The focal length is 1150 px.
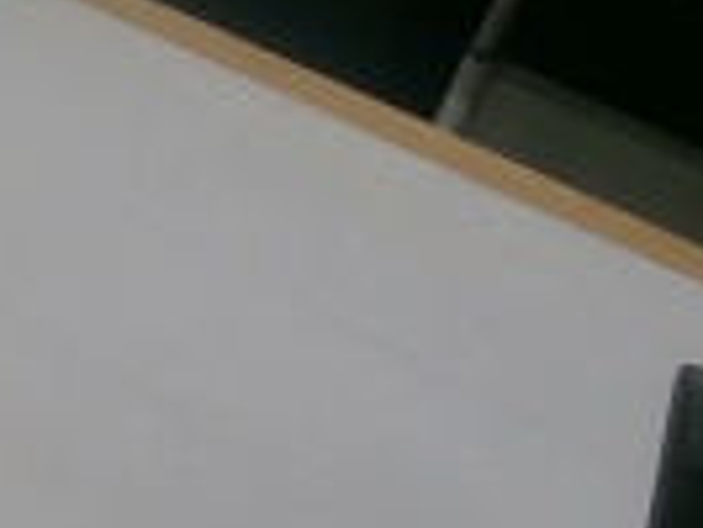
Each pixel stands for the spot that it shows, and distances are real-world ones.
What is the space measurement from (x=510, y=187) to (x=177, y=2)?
1.648m

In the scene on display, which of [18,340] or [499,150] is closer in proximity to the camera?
[18,340]

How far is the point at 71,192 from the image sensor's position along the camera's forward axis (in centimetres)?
35.1

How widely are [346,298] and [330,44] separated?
5.324 feet

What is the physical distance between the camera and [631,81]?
1.759m

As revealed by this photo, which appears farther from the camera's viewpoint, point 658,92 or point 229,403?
point 658,92

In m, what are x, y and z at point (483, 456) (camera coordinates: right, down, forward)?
(0.034, 0.051, 0.309)

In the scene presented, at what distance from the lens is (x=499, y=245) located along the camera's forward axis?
433 millimetres

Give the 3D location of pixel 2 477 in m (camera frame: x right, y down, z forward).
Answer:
(-0.074, 0.045, 0.233)

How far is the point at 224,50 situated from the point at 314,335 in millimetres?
271

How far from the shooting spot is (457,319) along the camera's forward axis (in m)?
0.372

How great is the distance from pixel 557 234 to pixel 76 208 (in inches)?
7.77

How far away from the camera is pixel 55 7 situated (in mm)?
482

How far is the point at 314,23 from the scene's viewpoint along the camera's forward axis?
194.8 cm

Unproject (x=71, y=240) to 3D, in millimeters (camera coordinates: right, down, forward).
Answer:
(-81, -7, 327)

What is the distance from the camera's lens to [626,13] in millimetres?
1730

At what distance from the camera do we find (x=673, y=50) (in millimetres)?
1727

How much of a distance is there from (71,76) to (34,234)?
12.2 cm

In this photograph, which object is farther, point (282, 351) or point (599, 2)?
point (599, 2)

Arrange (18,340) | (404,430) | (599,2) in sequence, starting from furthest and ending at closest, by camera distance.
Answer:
(599,2) → (404,430) → (18,340)

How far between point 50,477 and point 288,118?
253mm

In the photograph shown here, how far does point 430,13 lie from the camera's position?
1.834 metres

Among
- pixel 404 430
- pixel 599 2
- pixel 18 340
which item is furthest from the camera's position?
pixel 599 2
